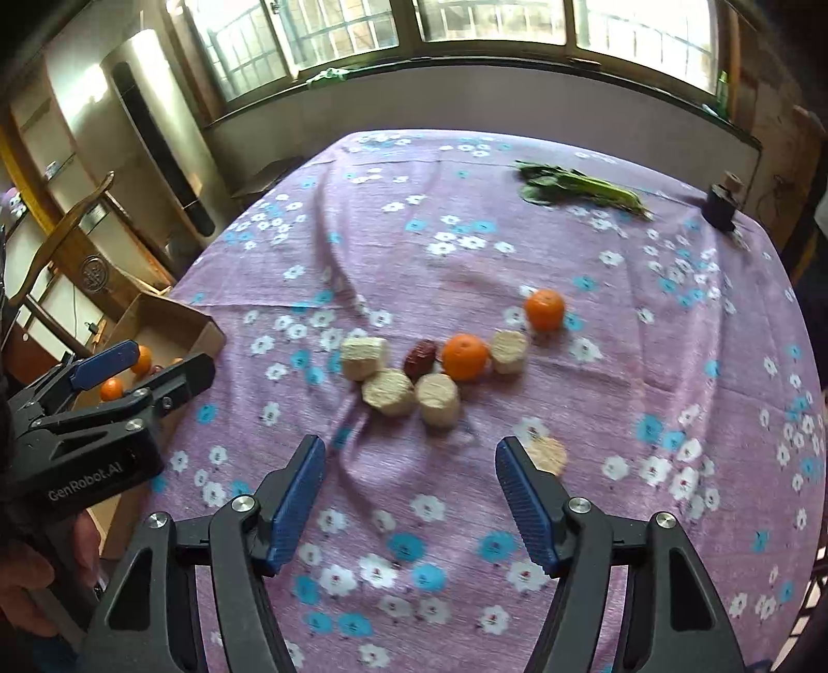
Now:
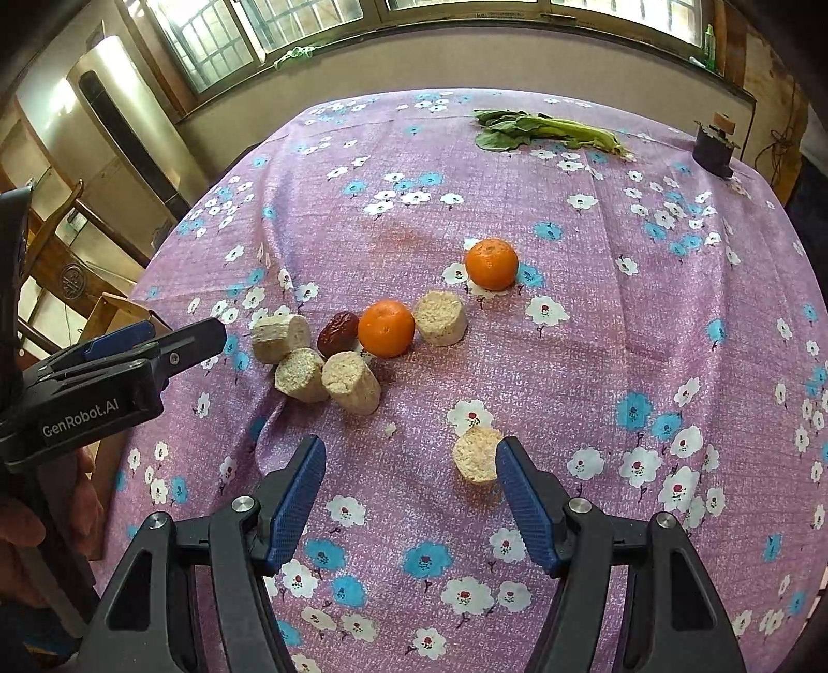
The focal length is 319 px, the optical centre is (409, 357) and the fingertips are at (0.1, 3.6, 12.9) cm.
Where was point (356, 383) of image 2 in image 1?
[450, 401]
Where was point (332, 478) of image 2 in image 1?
[416, 479]
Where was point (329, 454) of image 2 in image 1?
[412, 459]
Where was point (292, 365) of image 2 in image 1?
[382, 383]
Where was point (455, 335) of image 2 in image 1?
[519, 366]
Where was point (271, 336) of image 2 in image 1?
[362, 355]
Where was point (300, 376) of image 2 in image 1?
[393, 393]
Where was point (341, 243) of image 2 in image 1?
[409, 277]
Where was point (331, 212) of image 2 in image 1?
[395, 246]
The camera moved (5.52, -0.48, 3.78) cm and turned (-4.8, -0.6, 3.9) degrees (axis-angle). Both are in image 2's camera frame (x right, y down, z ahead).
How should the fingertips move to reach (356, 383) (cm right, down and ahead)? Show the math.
In image 1: (450, 401)
Lens distortion: small
Without the rotation = (450, 401) rotated by (4.8, 0.6, -3.9) degrees = (455, 371)
Shift in x = 455 - 356 = 99 px
Pixels from centre = 455 - 409 = 46 px
Depth = (focal length * move right - pixels from centre * move ahead) / shift = (319 * 5.52 - 46 * 3.78) / 99 = (1760.88 - 173.88) / 99 = 1587 / 99 = 16.0 cm
Right of the camera = (x - centre x) * depth / focal length = (356 - 409) * 16.0 / 319 = -2.7 cm
Down from the camera = (y - centre y) * depth / focal length = (383 - 357) * 16.0 / 319 = 1.3 cm
Offset = (right, down, depth) - fingertips = (-2.7, 1.3, 16.0) - (0.1, 3.6, 12.9) = (-2.8, -2.3, 3.1) cm
Between the fingers? no
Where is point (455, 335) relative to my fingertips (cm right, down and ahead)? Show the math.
In image 1: (519, 366)
Lens distortion: too large to triangulate
Depth by eye: about 18.1 cm
Right of the camera = (x - centre x) * depth / focal length = (455 - 409) * 18.1 / 319 = 2.6 cm
Down from the camera = (y - centre y) * depth / focal length = (335 - 357) * 18.1 / 319 = -1.2 cm
Offset = (right, down, depth) - fingertips = (2.6, -1.2, 18.1) - (0.1, 3.6, 12.9) = (2.5, -4.8, 5.2) cm
Between the fingers? no
